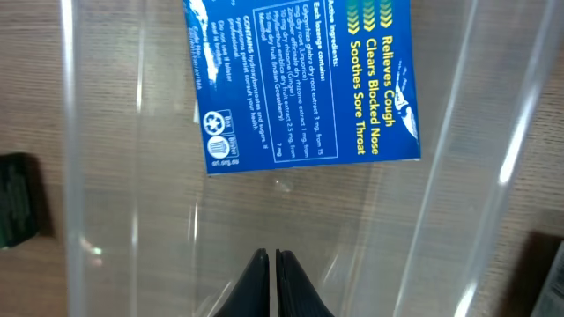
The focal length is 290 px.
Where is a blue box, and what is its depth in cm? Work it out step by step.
Location: (304, 77)
Opposite edges: (195, 87), (412, 71)
Size in the image = √((412 - 195)² + (87 - 71)²) = 218 px
Actual size ≈ 7.7 cm
Depth = focal length · actual size / size in the image = 290 · 7.7 / 218 = 10.2 cm
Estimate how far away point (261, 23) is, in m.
0.10
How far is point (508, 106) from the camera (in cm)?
16.6
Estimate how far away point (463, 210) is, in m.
0.18
